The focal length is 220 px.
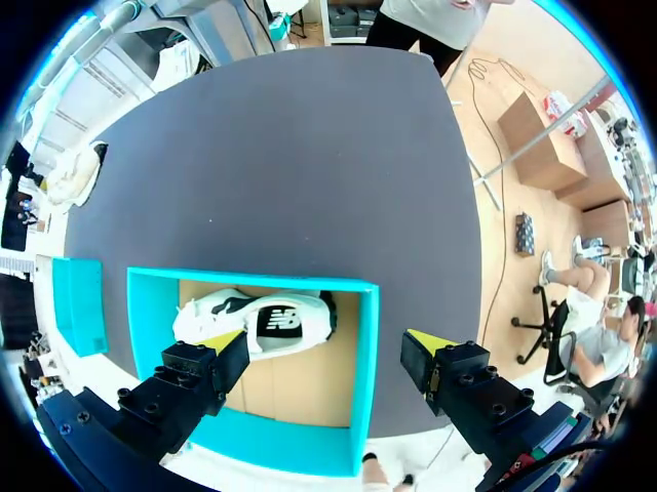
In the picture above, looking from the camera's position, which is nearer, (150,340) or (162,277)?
(150,340)

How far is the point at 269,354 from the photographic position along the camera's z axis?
0.819ft

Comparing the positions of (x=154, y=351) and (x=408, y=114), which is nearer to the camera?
(x=154, y=351)

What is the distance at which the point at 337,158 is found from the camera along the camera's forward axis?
0.375 m

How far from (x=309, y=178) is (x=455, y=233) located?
284mm

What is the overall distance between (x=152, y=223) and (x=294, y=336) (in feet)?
1.403

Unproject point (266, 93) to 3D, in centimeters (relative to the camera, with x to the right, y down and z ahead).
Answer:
(-14.5, -38.0, 40.8)

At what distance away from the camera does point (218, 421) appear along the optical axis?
0.278 meters

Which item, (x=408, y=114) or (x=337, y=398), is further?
(x=408, y=114)

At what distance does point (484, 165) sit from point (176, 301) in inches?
67.05

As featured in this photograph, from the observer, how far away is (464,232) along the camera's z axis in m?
0.345

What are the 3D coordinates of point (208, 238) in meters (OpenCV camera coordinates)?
(-0.228, -0.025, 0.377)

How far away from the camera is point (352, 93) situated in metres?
0.391

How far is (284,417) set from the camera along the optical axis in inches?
12.73

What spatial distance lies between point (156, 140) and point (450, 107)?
79.8 centimetres

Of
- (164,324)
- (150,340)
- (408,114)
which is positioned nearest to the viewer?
(150,340)

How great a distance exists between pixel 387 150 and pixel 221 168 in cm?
33.7

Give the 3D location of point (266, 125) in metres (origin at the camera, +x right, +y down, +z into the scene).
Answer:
(-0.129, -0.268, 0.396)

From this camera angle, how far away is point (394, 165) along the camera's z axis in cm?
36.7

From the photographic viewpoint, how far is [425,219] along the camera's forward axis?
1.158ft

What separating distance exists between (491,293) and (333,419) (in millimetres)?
1215

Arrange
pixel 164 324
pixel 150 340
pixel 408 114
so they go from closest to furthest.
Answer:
pixel 150 340 → pixel 164 324 → pixel 408 114

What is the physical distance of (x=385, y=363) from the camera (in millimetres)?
332
